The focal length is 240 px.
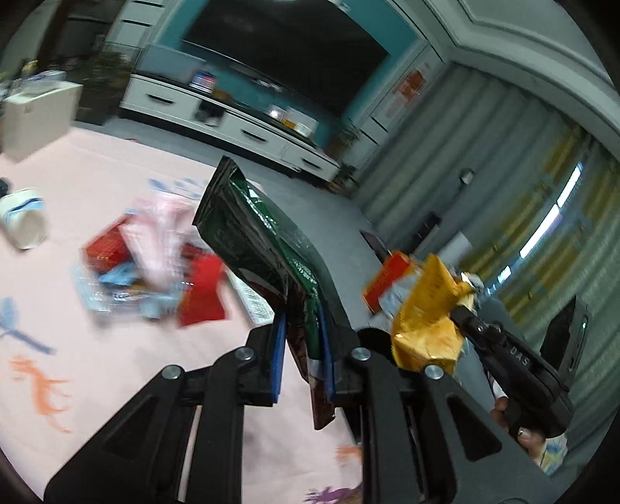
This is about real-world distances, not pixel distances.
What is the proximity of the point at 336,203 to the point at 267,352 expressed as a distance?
2459mm

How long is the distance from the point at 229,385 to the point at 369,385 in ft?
0.139

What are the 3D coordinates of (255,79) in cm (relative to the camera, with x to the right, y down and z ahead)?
(-39.4, -146.6, 164.2)

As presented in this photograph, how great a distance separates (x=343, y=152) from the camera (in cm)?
244.6

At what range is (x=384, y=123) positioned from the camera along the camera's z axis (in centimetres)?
234.4

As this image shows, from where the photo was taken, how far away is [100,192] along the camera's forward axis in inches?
11.39

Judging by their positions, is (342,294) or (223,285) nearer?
(223,285)

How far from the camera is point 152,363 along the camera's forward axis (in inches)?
7.65

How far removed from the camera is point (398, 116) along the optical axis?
7.577ft

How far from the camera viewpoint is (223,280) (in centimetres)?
34.0

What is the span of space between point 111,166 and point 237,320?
39.6cm

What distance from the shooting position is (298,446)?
0.211 metres

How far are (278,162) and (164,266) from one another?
1.988 meters

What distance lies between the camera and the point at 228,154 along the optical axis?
178.0 cm

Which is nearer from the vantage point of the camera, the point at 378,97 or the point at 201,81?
the point at 201,81

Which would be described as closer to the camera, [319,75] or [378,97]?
[319,75]

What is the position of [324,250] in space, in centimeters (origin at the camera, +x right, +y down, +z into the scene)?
(14.7, 0.7, 154.0)
